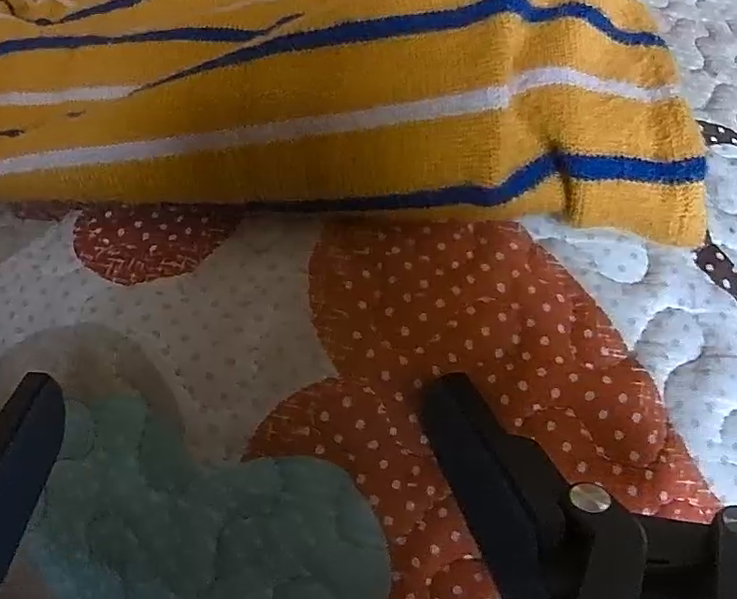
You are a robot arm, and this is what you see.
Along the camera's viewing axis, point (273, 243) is 14.1 cm out.
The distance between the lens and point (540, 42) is 11.5 cm.
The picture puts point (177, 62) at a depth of 14.4 cm.
